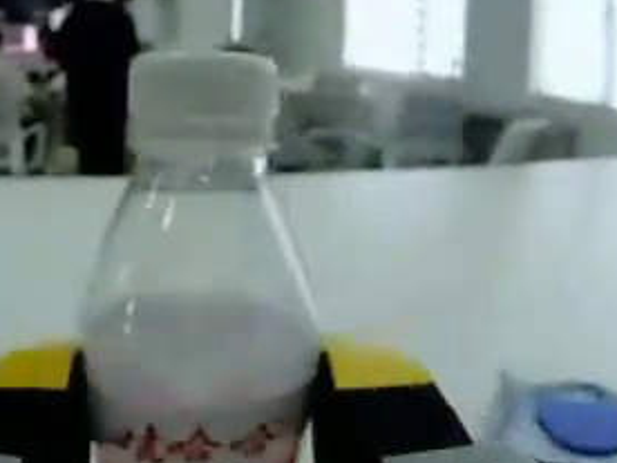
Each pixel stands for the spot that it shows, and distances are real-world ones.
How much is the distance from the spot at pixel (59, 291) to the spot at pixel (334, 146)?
2374 millimetres

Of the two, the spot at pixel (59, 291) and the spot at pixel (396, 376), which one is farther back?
the spot at pixel (59, 291)

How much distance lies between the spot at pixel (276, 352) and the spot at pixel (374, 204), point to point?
867 millimetres

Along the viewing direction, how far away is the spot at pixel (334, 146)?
2756 millimetres

